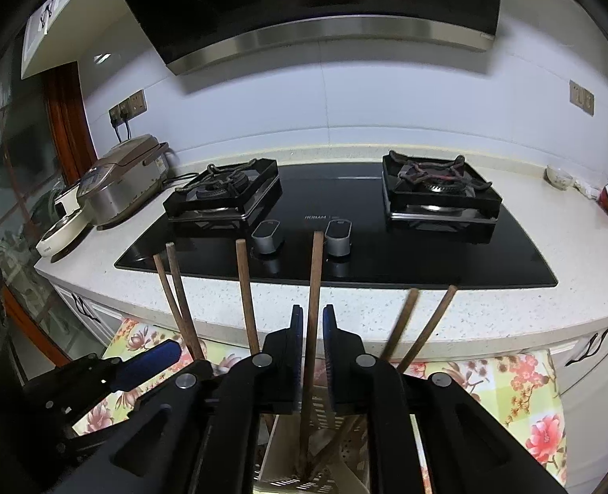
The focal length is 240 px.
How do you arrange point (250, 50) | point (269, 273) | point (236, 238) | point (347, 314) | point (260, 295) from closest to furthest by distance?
point (347, 314), point (260, 295), point (269, 273), point (236, 238), point (250, 50)

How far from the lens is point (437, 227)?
1.161ft

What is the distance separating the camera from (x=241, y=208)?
0.441 metres

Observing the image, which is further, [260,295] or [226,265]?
[226,265]

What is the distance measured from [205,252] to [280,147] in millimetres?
489

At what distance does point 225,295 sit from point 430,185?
36.8 centimetres

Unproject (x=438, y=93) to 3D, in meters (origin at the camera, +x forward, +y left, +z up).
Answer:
(0.518, -0.379, 0.442)

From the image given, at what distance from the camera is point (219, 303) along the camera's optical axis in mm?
294

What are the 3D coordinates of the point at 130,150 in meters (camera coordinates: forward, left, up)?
(0.566, 0.533, 0.300)

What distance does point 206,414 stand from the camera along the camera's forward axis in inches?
2.37

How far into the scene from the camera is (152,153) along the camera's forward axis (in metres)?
0.648

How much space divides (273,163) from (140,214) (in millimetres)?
430

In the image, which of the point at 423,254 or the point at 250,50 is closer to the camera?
the point at 423,254

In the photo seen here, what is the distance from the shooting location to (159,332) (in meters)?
0.378

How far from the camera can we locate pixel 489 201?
1.045 ft

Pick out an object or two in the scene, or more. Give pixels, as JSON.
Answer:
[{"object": "holder", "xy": [277, 447]}]

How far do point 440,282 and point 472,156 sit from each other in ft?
1.883

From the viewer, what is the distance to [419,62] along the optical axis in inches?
18.71
